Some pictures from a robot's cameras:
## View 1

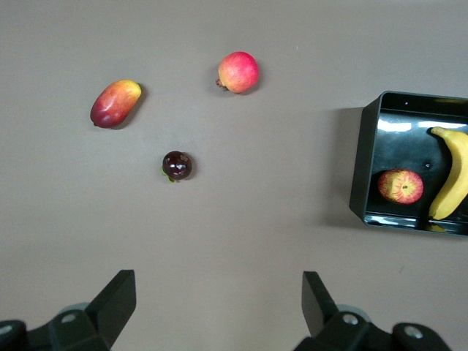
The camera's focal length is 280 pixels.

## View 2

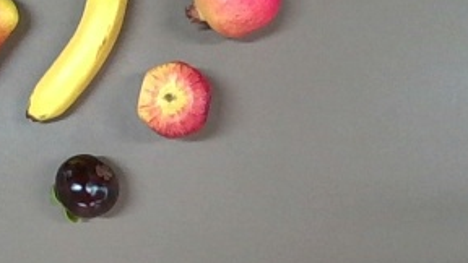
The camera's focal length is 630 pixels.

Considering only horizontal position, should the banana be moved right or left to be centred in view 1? Left
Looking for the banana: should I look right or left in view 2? Left
